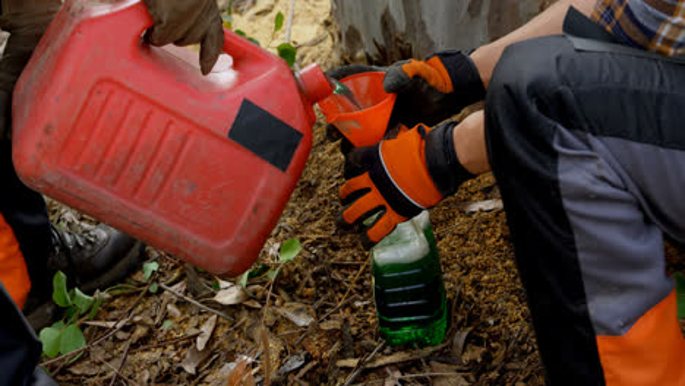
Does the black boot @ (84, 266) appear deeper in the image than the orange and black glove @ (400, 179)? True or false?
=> True.
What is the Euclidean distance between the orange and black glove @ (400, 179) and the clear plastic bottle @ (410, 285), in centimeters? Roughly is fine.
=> 17 cm.
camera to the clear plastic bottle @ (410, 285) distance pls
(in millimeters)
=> 1136 mm.
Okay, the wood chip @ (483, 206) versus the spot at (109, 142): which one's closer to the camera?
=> The spot at (109, 142).
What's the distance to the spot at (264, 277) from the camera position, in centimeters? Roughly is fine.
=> 130 cm.
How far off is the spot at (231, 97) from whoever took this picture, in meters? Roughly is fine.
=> 1.01 m.
